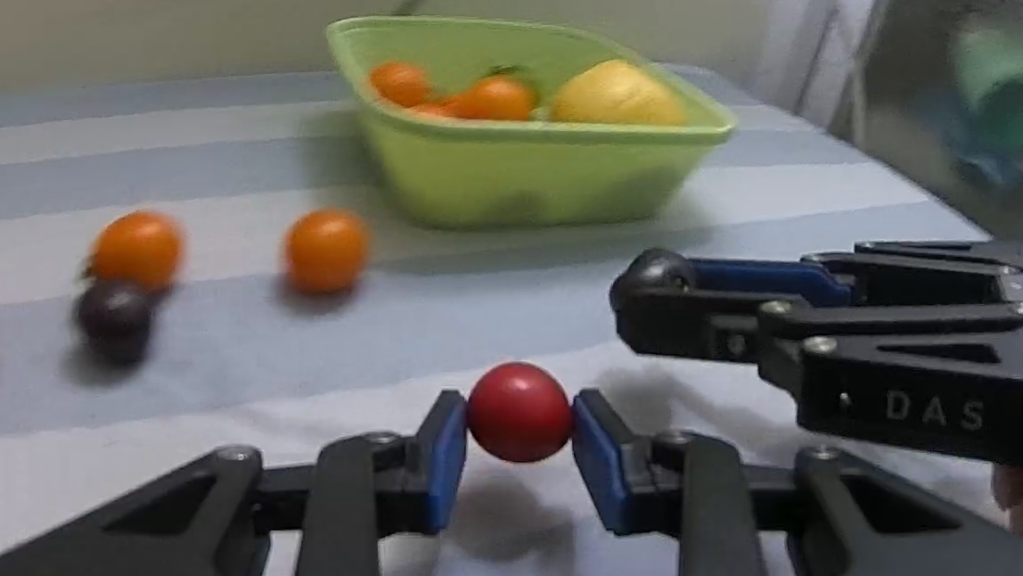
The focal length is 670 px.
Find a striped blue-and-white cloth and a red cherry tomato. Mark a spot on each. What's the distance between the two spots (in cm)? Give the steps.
Striped blue-and-white cloth: pixel (69, 443), depth ≈ 15.0 cm
Red cherry tomato: pixel (520, 412), depth ≈ 14.4 cm
Difference in the image plane ≈ 13.0 cm
Depth difference = 15.0 - 14.4 = 0.6 cm
Distance = sqrt(difference in the image plane^2 + depth difference^2) = sqrt(13.0^2 + 0.6^2) = 13.0 cm
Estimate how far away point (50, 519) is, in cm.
12.9
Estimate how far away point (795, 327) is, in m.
0.143
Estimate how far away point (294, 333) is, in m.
0.211
